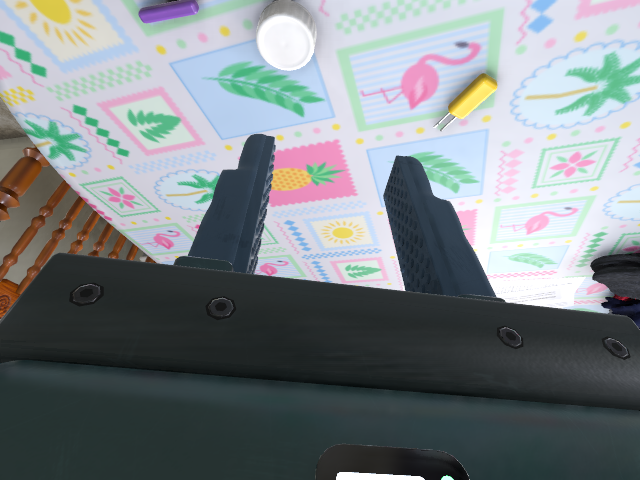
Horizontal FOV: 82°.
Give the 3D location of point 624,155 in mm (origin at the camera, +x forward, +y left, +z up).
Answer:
(359, -296, 82)

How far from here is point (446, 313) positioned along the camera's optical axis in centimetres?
6.7

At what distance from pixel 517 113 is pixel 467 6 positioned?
0.113 meters

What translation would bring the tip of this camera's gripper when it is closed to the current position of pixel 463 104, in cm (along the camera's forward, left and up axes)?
(15.9, -11.5, 8.4)

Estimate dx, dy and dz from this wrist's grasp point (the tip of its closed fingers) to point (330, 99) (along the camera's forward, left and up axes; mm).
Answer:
(176, -4, 95)

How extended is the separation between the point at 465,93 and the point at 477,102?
13mm

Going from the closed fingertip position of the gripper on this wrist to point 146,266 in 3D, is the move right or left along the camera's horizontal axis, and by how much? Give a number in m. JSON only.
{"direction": "left", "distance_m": 0.035}

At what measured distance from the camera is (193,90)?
1.073 ft

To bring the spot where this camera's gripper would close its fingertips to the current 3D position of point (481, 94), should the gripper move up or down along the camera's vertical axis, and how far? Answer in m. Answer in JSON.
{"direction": "up", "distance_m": 0.089}

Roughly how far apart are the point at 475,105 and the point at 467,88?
16 mm

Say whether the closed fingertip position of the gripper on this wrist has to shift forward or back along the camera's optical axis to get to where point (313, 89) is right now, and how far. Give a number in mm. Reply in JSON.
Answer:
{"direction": "forward", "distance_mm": 168}

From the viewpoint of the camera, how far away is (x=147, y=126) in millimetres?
367

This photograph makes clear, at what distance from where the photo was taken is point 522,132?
0.343 meters

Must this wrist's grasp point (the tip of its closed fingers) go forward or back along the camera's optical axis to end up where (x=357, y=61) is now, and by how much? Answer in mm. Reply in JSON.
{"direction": "forward", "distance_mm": 144}

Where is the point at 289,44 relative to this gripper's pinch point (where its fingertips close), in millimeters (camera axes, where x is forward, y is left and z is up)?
(117, 27, 112)

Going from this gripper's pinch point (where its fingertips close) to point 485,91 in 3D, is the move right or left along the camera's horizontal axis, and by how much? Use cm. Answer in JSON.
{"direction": "right", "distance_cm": 12.8}

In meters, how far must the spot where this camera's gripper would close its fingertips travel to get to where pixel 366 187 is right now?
0.281

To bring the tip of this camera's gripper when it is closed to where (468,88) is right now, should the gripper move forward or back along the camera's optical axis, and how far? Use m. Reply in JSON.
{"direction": "forward", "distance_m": 0.151}

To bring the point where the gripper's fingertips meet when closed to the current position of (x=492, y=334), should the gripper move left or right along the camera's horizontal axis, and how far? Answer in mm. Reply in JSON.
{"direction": "right", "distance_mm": 26}

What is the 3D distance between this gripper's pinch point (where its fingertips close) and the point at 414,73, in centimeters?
19.7
